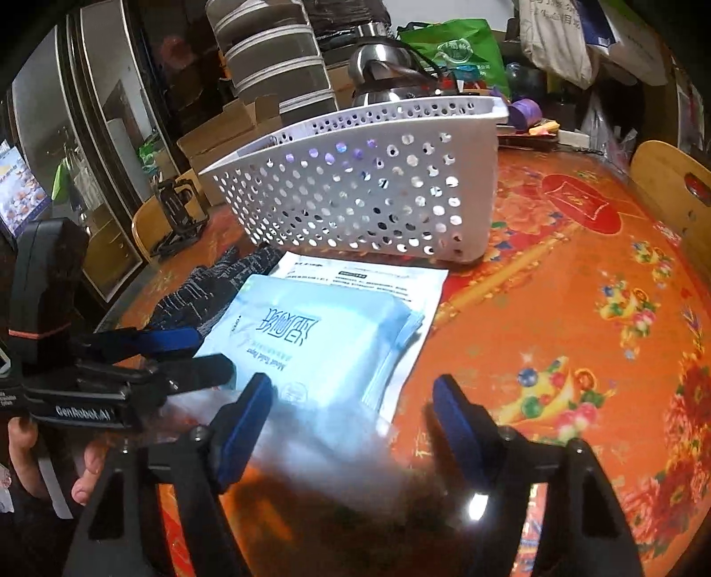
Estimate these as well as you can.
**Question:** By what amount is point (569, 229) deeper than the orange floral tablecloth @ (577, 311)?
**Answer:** 0.059 m

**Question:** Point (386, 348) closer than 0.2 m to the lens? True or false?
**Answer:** True

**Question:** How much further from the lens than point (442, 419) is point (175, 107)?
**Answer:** 0.571 m

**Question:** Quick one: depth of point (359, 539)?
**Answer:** 0.097 m

